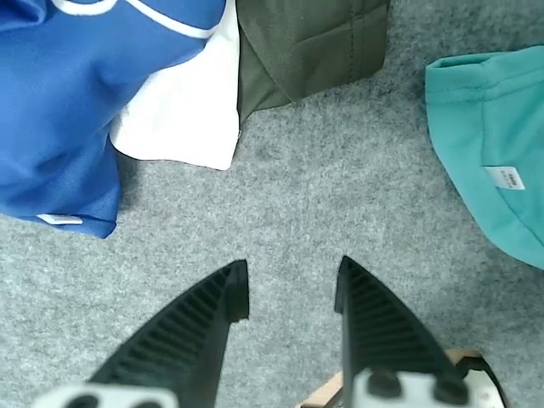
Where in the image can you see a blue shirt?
(68,103)

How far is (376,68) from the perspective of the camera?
17.6cm

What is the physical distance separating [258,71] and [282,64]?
1.1cm

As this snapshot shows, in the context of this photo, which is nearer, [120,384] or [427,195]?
[120,384]

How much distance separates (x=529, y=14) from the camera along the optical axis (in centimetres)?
17.0

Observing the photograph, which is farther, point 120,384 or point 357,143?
point 357,143

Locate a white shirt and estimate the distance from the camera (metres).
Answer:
(183,111), 0.170 metres

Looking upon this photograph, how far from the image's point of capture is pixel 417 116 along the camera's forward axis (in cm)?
18.7

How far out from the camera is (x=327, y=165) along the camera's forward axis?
196 millimetres

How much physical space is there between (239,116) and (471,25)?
0.110 metres

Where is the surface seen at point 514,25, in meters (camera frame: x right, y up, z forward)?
(0.112, 0.078, 0.172)

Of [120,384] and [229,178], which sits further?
[229,178]

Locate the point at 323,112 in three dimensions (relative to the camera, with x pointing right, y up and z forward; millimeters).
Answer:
(28, 41, 183)

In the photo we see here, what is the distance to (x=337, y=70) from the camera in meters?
0.175

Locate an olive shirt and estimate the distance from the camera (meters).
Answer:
[311, 42], 0.168 meters

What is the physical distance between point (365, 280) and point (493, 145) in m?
0.119

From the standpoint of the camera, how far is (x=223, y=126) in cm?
17.5

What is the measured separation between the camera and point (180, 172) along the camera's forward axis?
0.190 meters

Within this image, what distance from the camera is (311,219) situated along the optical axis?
0.684 ft

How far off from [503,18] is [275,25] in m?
0.101
